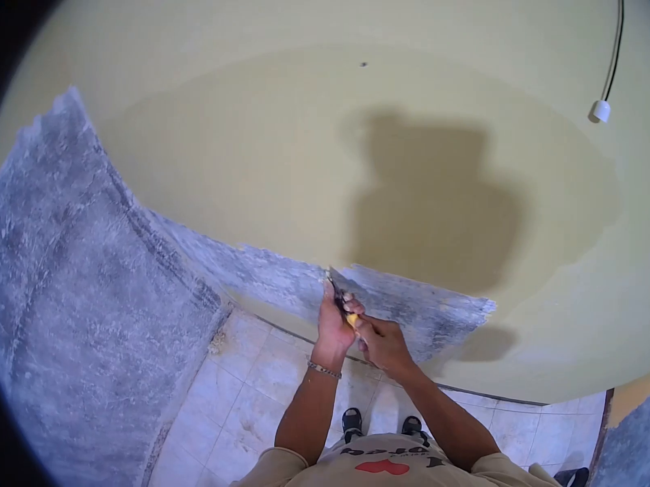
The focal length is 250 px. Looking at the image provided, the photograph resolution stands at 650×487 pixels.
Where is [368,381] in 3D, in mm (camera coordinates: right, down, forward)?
(243, 851, 1351)

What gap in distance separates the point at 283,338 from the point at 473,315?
1.418 metres

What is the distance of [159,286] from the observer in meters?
1.167

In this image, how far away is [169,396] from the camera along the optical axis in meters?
1.291

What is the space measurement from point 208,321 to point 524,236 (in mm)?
1862

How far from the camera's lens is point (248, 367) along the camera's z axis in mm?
1575

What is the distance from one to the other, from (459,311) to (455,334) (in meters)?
0.135

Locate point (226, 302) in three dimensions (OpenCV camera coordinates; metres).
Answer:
(-0.735, 0.428, 1.712)

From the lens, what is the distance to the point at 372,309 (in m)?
0.607

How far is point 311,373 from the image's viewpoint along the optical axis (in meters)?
0.399

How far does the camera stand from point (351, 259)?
46.0cm

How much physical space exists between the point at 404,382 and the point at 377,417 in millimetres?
1231

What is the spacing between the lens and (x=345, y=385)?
4.444 feet

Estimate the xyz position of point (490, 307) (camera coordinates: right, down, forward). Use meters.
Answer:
(0.298, 0.118, 0.371)

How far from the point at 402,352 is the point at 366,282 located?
0.578 feet

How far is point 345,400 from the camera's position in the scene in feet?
4.335

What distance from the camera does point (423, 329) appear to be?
1.892ft

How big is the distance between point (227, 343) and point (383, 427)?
1265 mm
